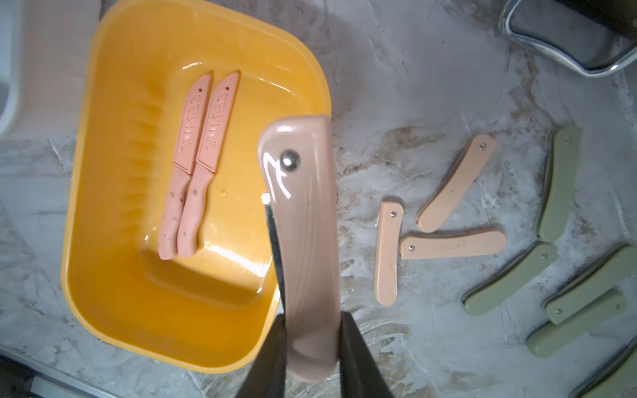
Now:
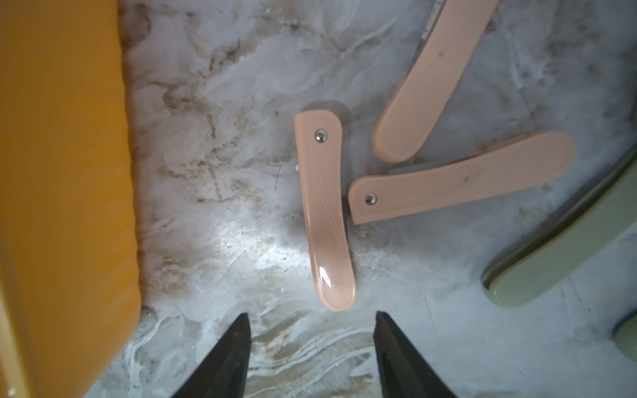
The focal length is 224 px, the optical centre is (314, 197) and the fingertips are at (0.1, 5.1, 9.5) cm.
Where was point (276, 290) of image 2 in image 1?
[348, 290]
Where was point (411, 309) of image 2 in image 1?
[422, 312]
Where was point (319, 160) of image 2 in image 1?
[390, 225]
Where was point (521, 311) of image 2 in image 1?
[480, 320]
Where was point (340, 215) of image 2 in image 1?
[396, 254]
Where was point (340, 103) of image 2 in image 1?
[402, 199]
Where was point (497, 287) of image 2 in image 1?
[468, 303]
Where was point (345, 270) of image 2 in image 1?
[393, 284]
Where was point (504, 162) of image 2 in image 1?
[476, 241]
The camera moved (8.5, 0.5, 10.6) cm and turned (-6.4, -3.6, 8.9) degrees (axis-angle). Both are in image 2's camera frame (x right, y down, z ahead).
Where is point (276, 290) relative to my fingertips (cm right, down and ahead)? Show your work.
Match in image 1: (348, 290)
Lens distortion: small
With the camera's turn undone = (348, 290) rotated by (6.4, 3.6, -8.9) degrees = (373, 256)
Shift in x = 373 − 276 = 97 px
Pixels from centre = 373 − 314 = 59 px
Depth = (focal length × move right − pixels from centre × move ahead) ÷ shift = (224 × 8.5 − 59 × 10.6) ÷ 97 = (1904 − 625.4) ÷ 97 = 1278.6 ÷ 97 = 13.2 cm
Right of the camera ≈ -2.3 cm
Down from the camera ≈ 5.1 cm
Offset = (right, down, depth) − fingertips = (-2.3, 5.1, 13.2) − (0.1, 5.1, 9.5) = (-2.4, 0.0, 3.7) cm
Between the fingers? no
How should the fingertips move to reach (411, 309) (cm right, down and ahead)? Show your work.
Match in image 1: (422, 312)
Lens distortion: small, but non-square pixels can throw off triangulation
Depth by eye ≈ 13.3 cm
Right of the camera ≈ 5.8 cm
Down from the camera ≈ 6.2 cm
Offset = (right, down, depth) − fingertips = (5.8, 6.2, 13.3) − (0.1, 5.1, 9.5) = (5.7, 1.1, 3.8) cm
Between the fingers? no
